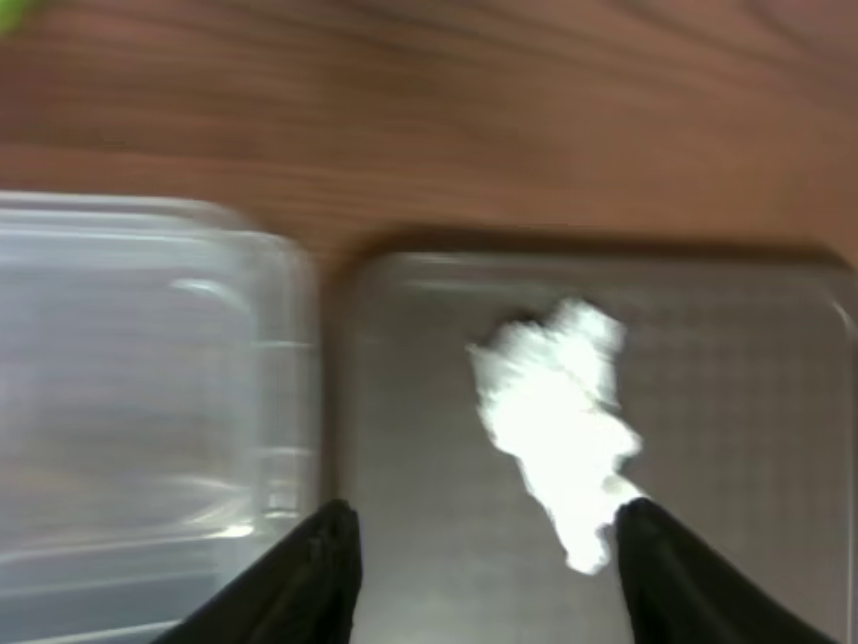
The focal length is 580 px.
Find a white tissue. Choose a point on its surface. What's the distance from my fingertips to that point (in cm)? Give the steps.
Where the fingertips would meet: pixel (478, 529), depth ≈ 9.5 cm
White tissue: pixel (544, 365), depth ≈ 27.0 cm
Forward = object depth − fingertip depth = 27.0 − 9.5 = 17.5 cm
Right of the fingertips ≈ 2.9 cm
Down from the fingertips ≈ -1.4 cm
Total distance = √(forward² + right² + down²) = √(17.5² + 2.9² + (-1.4)²) = 17.8 cm
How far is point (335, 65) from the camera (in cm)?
25.4
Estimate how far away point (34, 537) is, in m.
0.225
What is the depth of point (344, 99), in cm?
25.5
